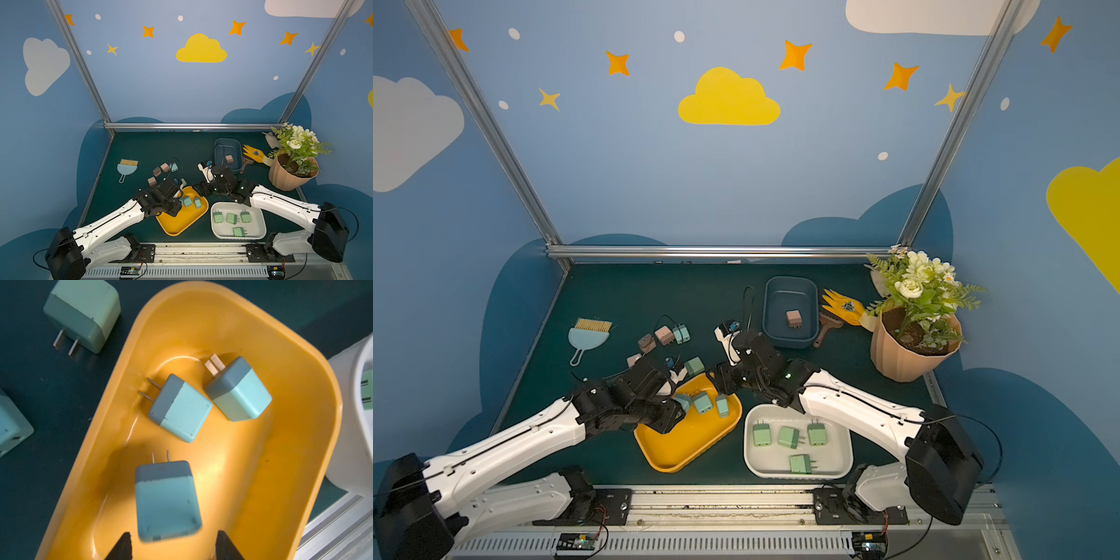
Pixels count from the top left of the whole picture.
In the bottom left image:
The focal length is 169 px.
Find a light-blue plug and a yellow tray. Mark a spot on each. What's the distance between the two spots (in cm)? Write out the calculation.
Light-blue plug: at (165, 499), depth ≈ 10.3 cm
Yellow tray: at (302, 405), depth ≈ 14.5 cm
Gap in the image plane ≈ 13.0 cm
Depth gap = 14.5 - 10.3 = 4.2 cm
Distance = √(gap in the image plane² + depth gap²) = √(13.0² + 4.2²) = 13.7 cm
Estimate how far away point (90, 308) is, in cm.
12.9
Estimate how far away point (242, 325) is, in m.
0.117
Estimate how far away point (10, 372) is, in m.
0.143
